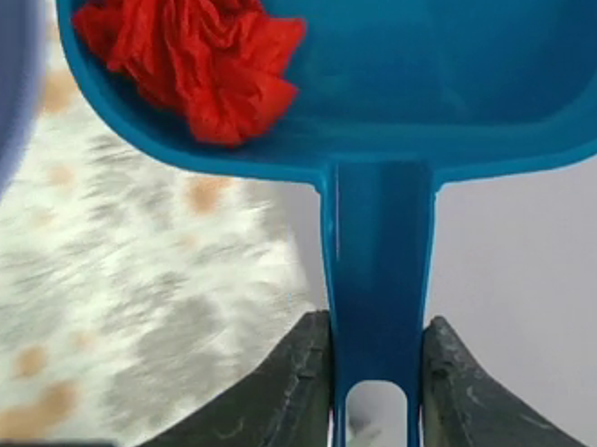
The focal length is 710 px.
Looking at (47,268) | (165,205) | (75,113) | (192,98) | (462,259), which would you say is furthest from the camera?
(462,259)

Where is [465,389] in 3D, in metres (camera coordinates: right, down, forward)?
(0.023, 0.023, 0.094)

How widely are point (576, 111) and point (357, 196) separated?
49mm

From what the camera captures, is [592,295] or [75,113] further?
[592,295]

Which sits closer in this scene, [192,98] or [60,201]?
[192,98]

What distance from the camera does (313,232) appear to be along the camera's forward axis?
0.849 metres

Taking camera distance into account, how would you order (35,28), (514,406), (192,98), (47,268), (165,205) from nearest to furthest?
1. (514,406)
2. (192,98)
3. (35,28)
4. (47,268)
5. (165,205)

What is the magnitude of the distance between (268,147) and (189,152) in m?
0.016

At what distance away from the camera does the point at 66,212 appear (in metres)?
0.583

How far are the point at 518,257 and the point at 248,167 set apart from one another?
24.92 inches

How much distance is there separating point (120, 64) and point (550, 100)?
0.086 metres

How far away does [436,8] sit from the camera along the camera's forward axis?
5.95 inches

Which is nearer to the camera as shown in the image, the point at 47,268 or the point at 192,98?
the point at 192,98

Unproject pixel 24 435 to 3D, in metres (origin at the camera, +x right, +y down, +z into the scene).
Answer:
(-0.196, 0.153, 0.532)

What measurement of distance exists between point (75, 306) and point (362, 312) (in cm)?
48.2

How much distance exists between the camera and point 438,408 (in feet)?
0.298

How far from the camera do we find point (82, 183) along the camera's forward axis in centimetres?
59.8

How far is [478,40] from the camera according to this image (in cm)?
15.1

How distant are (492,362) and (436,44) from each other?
2.211ft

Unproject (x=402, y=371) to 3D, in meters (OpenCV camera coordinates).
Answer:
(0.021, 0.029, 0.138)

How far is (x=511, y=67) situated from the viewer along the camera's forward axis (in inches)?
5.91

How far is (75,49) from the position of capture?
132mm

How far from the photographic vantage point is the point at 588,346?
2.259 feet
